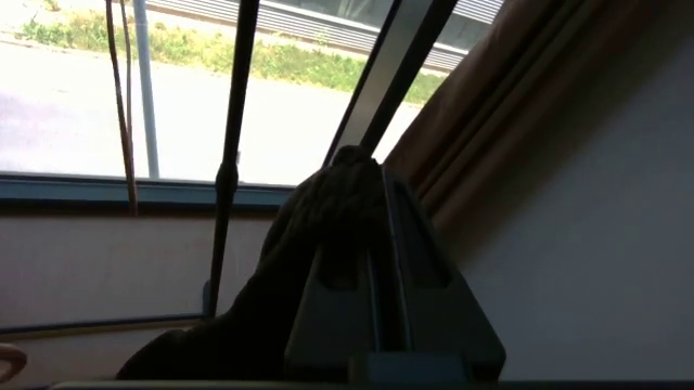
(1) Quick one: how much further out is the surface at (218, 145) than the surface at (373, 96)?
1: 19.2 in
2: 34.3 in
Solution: 2: 34.3 in
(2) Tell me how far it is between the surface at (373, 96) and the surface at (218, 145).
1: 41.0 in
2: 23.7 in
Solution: 1: 41.0 in
